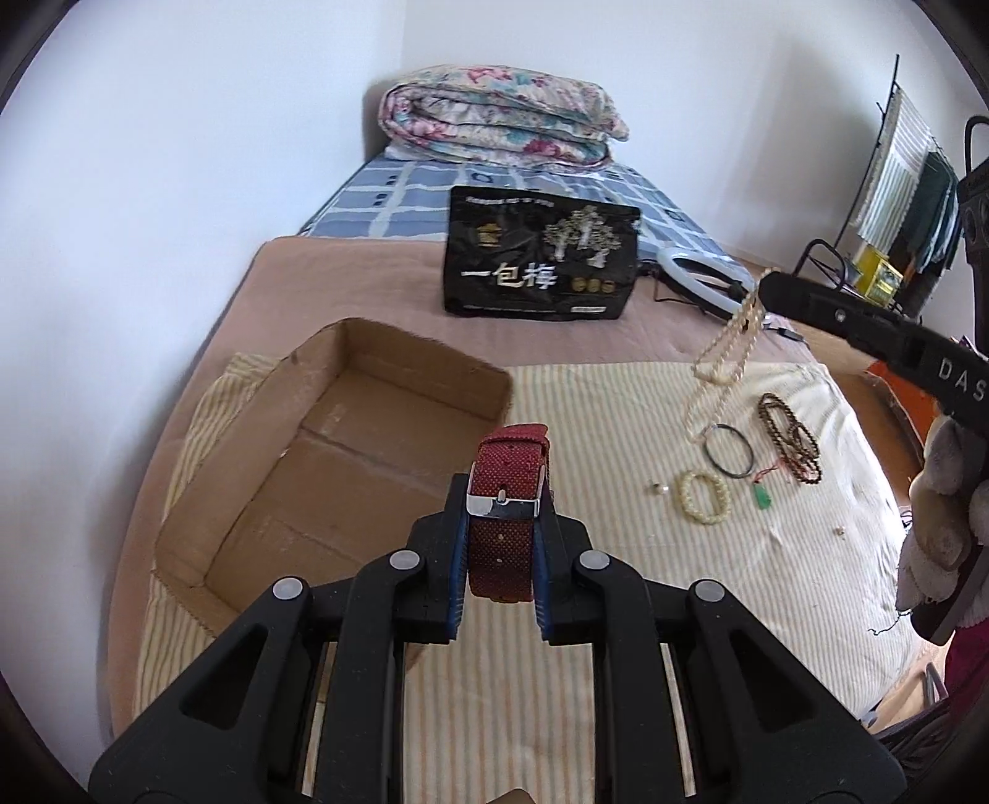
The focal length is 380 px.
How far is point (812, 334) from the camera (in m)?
1.337
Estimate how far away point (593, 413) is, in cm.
36.5
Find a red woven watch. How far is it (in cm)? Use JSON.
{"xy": [510, 473], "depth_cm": 10.6}
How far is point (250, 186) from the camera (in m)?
0.400
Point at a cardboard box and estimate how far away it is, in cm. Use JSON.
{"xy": [352, 439], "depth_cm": 29.5}
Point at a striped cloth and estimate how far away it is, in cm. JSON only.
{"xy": [499, 707], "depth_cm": 18.4}
